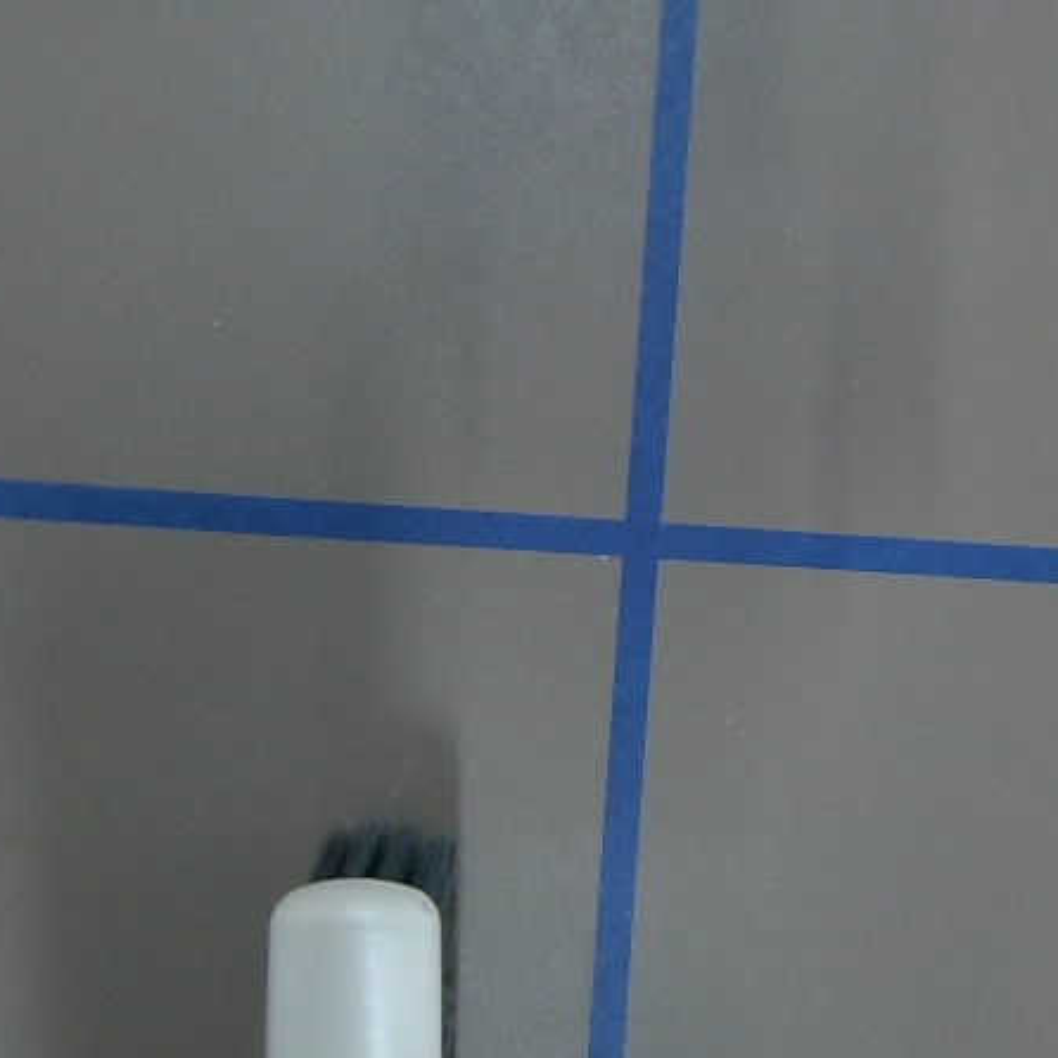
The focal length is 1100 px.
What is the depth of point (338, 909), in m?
0.241
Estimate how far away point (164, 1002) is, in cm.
29.1
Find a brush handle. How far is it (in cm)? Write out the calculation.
Location: (354, 947)
Edges: (269, 1008), (440, 1008)
Span in pixels = 440 - 269 = 171 px
True span ≈ 3.7 cm
Distance from the camera = focal length · true span / span in pixels = 1100 · 3.7 / 171 = 23.8 cm
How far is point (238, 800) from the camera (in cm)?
29.2
